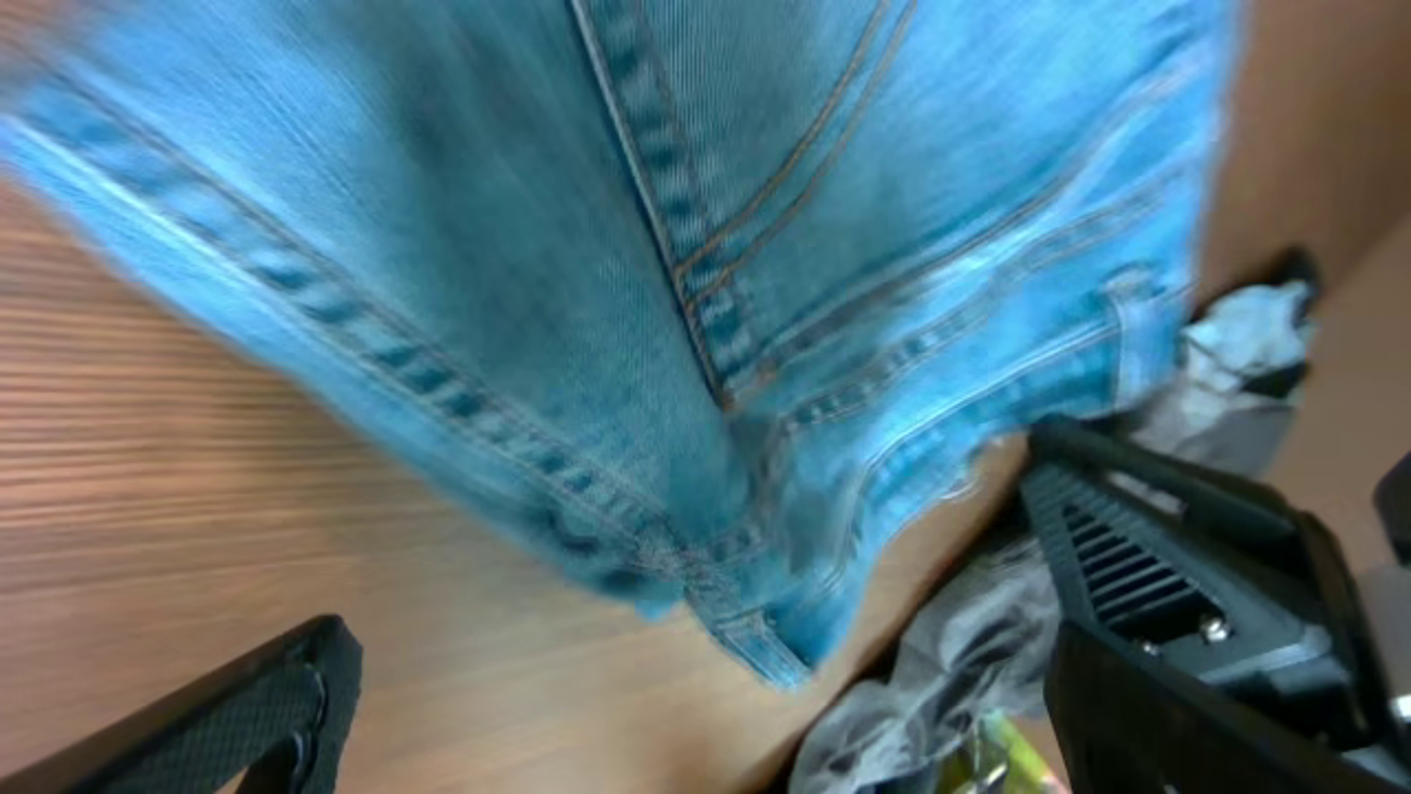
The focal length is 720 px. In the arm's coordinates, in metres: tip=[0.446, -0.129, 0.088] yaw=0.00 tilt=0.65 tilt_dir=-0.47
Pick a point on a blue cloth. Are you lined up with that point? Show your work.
Blue cloth: pixel (677, 254)
Where the gripper would land if lowered straight down: (458, 309)
Offset right in the picture ≈ 0.057 m
Offset up in the picture ≈ -0.006 m (as if seen from straight overhead; perspective puts the point's pixel above the landing spot)
Picture right, in the arm's axes = (cos(yaw), sin(yaw)) = (cos(0.00), sin(0.00)) = (1.000, 0.000)
Picture up, in the arm's axes = (-sin(yaw), cos(yaw)) = (0.000, 1.000)
Move = offset right · picture right + offset up · picture up = 0.057 · (1.000, 0.000) + (-0.006) · (0.000, 1.000) = (0.057, -0.006) m
New position = tip + move = (0.446, -0.129) + (0.057, -0.006) = (0.503, -0.135) m
Length of the move = √(0.057² + (-0.006)²) = 0.057 m
Lined up (within 0.02 m)? 0.057 ≥ 0.02, so no
